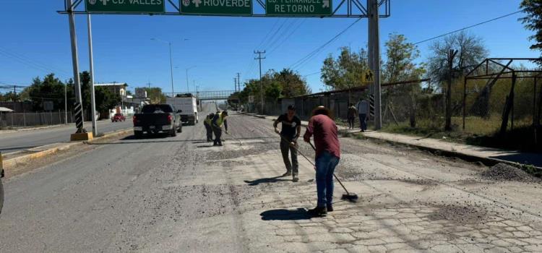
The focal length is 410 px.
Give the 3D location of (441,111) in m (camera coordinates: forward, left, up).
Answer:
(19.53, -8.02, 0.70)

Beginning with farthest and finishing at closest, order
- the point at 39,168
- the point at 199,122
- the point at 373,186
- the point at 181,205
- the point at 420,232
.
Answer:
the point at 199,122
the point at 39,168
the point at 373,186
the point at 181,205
the point at 420,232

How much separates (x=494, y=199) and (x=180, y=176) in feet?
19.9

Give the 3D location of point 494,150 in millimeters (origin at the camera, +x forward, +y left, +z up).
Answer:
(11492, -6203, -671)

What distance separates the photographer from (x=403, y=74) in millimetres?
42281

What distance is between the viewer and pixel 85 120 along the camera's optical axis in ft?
220

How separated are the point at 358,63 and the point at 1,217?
43.2m

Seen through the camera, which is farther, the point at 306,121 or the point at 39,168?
the point at 306,121

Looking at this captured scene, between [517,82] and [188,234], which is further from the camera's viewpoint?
[517,82]

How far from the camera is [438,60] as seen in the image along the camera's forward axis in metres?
44.8

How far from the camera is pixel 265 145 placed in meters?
15.8

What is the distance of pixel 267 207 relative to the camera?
617 cm

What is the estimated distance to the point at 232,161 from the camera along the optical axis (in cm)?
1149

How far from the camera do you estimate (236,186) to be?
787 cm

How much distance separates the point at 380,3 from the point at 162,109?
12.7 metres

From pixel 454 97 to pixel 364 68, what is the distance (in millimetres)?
24694

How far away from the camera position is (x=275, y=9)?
60.8 feet

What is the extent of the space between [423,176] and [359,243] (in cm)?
469

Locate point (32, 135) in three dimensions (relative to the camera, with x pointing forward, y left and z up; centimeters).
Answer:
(3052, 1754, -67)

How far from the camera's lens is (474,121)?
18531 mm

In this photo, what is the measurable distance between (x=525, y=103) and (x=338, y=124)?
11507 millimetres

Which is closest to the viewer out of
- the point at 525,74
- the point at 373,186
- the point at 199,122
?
the point at 373,186

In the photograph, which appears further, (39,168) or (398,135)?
(398,135)
